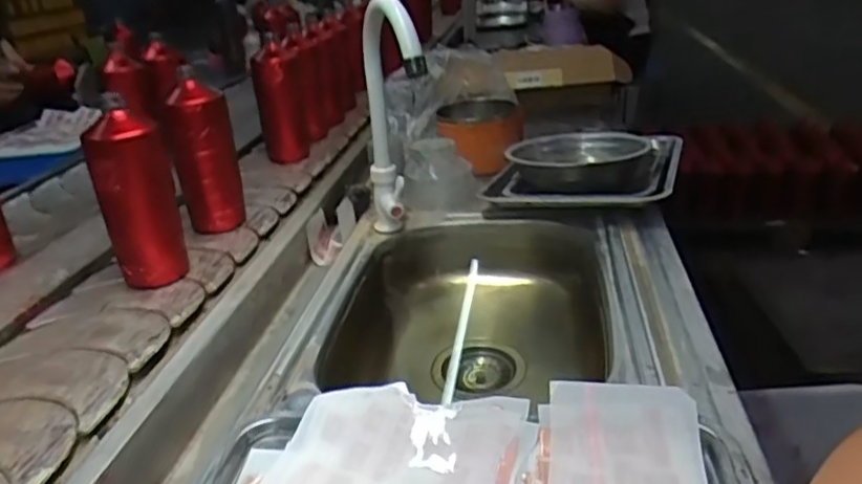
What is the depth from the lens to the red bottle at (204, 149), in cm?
85.6
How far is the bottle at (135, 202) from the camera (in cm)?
73.2
